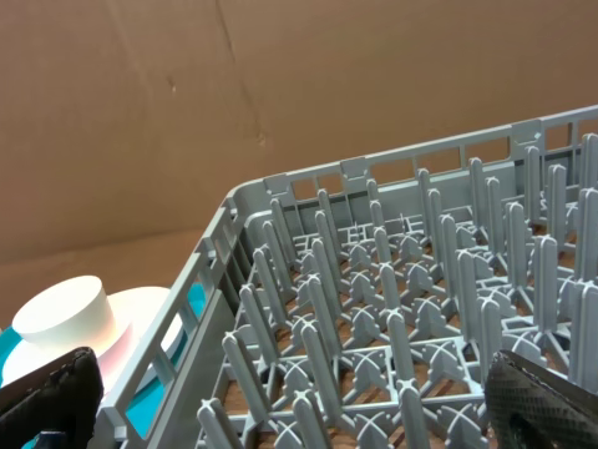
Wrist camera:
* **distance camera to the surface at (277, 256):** 432 mm
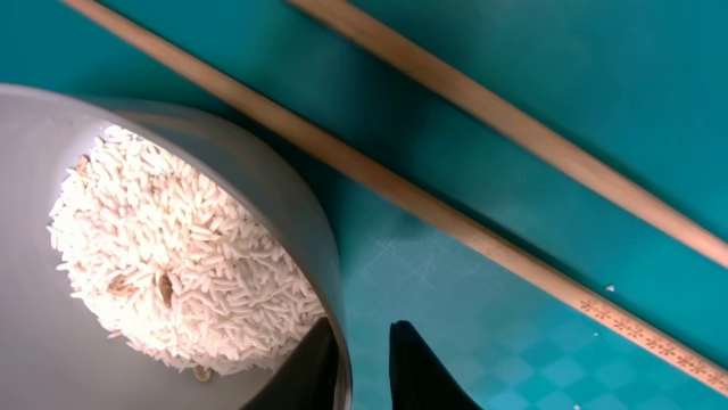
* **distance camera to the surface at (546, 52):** 90 mm
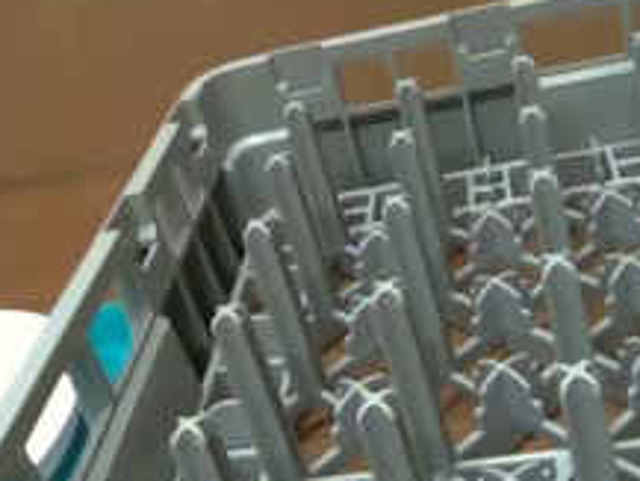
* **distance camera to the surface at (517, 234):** 425 mm
